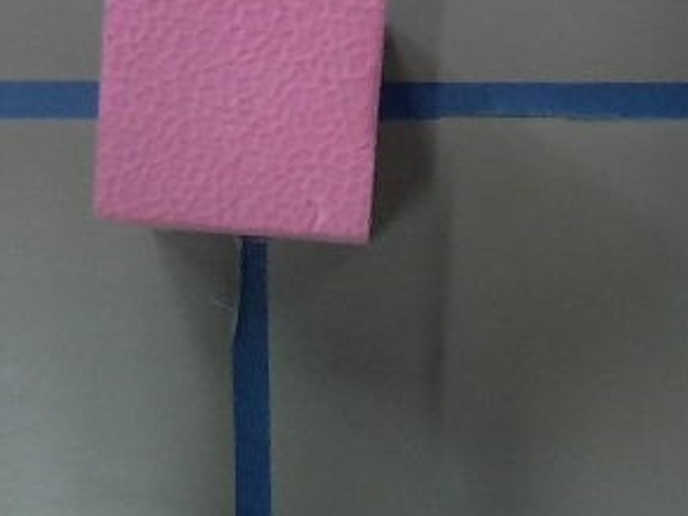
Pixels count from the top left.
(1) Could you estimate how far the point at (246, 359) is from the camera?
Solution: Looks like 11.7 inches.
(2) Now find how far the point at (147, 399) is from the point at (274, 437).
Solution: Around 1.4 inches.
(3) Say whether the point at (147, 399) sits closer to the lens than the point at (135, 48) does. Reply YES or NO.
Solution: NO
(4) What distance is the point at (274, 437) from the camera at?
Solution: 11.7 inches, roughly.
